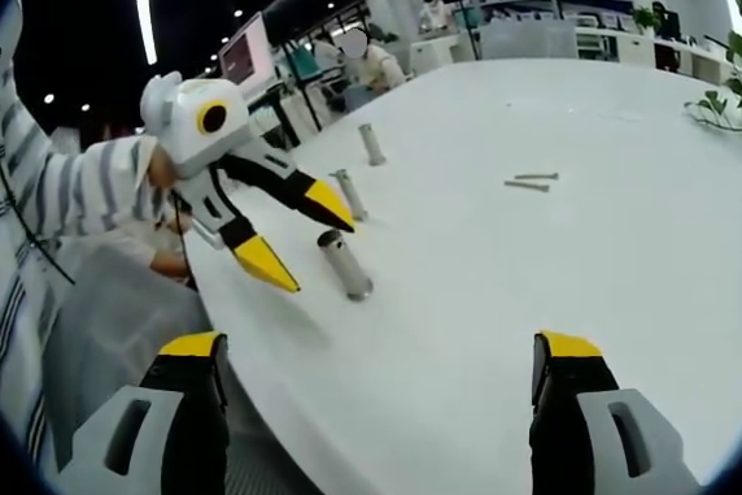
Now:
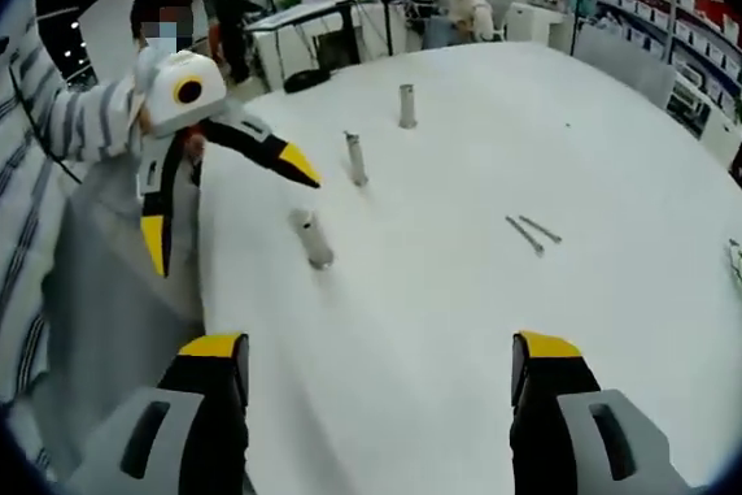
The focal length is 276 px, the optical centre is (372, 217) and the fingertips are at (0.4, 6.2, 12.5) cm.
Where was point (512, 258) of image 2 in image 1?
[522, 209]
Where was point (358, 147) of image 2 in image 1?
[351, 178]
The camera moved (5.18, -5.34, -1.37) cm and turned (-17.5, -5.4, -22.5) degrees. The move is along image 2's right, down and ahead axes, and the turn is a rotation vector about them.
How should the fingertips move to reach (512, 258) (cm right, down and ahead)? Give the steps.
In image 1: (522, 209)
Lens distortion: large, but it mostly cancels out here
Without the rotation = (522, 209) rotated by (17.5, 5.4, 22.5) degrees = (569, 191)
Shift in y = 191 - 258 = -67 px
Pixels from centre = 191 - 217 = -26 px
Depth = (focal length · move down - pixels from centre · move ahead) / shift = (276 · (-5.34) - (-26) · (-1.37)) / (-67) = (-1473.84 - 35.62) / (-67) = -1509.46 / (-67) = 22.5 cm
Right of the camera ≈ 12.7 cm
Down from the camera ≈ 3.7 cm
Offset = (right, down, depth) - fingertips = (12.7, 3.7, 22.5) - (0.4, 6.2, 12.5) = (12.3, -2.5, 10.0) cm
Between the fingers? no
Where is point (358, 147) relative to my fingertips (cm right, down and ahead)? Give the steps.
In image 1: (351, 178)
Lens distortion: small
Without the rotation = (351, 178) rotated by (17.5, 5.4, 22.5) degrees = (412, 87)
Shift in y = 87 - 147 = -60 px
Pixels from centre = 87 - 217 = -130 px
Depth = (focal length · move down - pixels from centre · move ahead) / shift = (276 · (-5.34) - (-130) · (-1.37)) / (-60) = (-1473.84 - 178.1) / (-60) = -1651.94 / (-60) = 27.5 cm
Right of the camera = (x - centre x) · depth / focal length = (358 - 372) · 27.5 / 276 = -1.4 cm
Down from the camera = (y - centre y) · depth / focal length = (147 - 217) · 27.5 / 276 = -7.0 cm
Offset = (right, down, depth) - fingertips = (-1.4, -7.0, 27.5) - (0.4, 6.2, 12.5) = (-1.8, -13.2, 15.0) cm
Between the fingers? no
